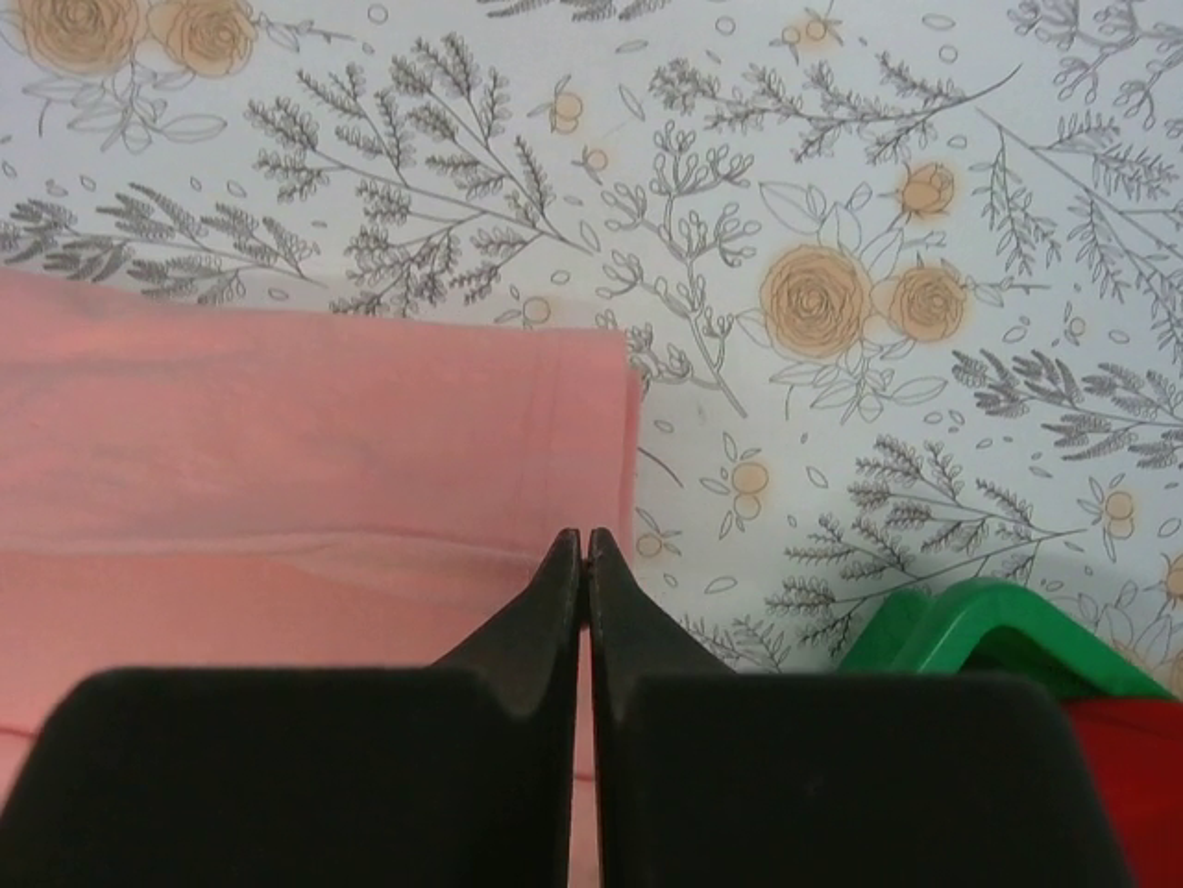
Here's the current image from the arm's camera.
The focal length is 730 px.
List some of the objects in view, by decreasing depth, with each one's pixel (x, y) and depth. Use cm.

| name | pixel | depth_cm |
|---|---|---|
| pink cloth | [180, 485] | 22.4 |
| green plastic container | [975, 624] | 19.8 |
| red object | [1134, 748] | 18.5 |

